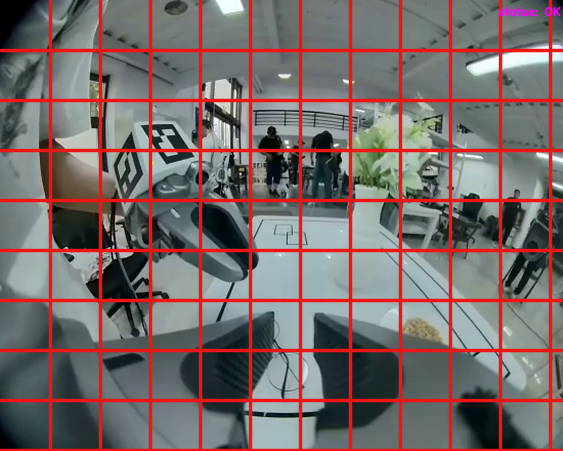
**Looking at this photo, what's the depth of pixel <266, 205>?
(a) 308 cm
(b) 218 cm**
a

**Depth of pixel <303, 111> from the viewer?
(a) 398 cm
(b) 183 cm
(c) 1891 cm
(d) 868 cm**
a

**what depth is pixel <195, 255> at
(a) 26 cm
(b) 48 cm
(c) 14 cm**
c

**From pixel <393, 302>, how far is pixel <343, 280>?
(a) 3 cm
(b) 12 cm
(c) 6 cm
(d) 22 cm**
b

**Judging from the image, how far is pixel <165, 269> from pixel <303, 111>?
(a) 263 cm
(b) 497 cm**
b

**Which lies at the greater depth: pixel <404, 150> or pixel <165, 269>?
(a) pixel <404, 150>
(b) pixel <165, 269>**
b

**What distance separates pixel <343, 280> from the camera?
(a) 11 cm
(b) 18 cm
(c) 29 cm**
c

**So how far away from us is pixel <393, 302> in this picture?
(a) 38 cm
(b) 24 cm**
b

